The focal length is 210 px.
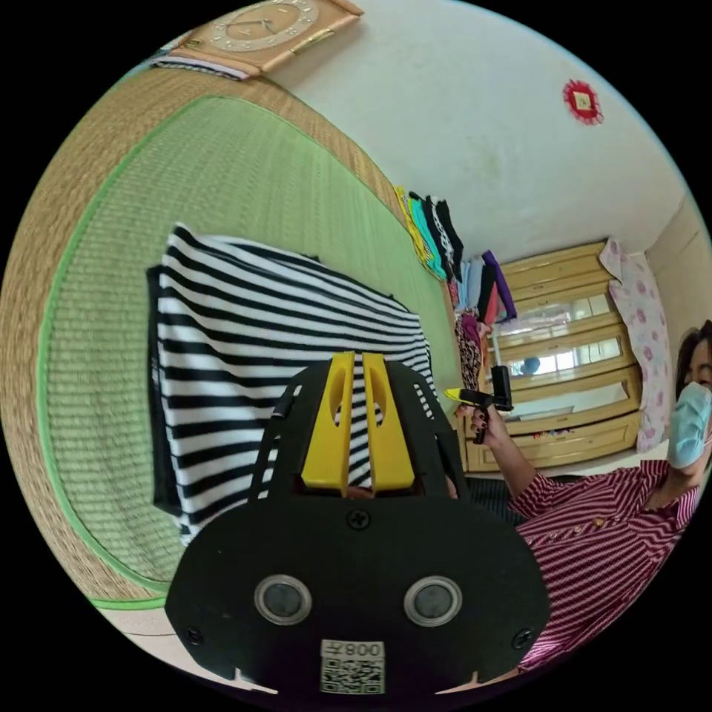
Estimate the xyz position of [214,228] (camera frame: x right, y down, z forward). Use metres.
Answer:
(-0.181, -0.167, 0.189)

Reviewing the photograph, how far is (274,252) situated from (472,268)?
62.55 inches

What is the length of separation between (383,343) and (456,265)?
0.771 metres

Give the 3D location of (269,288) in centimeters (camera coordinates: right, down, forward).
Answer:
(-10.5, -8.6, 22.2)

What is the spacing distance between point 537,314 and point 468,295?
87.5 centimetres

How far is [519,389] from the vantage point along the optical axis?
5.248ft

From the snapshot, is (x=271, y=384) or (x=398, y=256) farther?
(x=398, y=256)

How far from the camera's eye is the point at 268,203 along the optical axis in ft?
0.849

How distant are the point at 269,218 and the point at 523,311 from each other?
7.048 feet

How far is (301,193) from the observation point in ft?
1.059

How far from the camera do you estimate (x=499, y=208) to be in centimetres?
95.9

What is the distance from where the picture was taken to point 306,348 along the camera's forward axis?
254mm

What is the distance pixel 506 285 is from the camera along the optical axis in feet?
4.456

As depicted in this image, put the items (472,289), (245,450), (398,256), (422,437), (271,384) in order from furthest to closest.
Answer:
(472,289)
(398,256)
(271,384)
(245,450)
(422,437)

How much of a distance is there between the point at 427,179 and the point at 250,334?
1.210 meters

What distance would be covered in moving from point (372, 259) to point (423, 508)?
0.555 meters

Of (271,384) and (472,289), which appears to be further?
(472,289)

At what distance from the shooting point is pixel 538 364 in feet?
4.925

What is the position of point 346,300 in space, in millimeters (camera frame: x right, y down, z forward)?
(-22, -105, 338)

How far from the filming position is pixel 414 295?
0.723 meters

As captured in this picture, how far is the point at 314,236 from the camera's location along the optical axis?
34.0cm

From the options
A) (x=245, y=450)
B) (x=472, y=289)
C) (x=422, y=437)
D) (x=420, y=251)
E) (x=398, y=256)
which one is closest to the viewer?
(x=422, y=437)

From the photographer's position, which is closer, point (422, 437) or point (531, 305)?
point (422, 437)
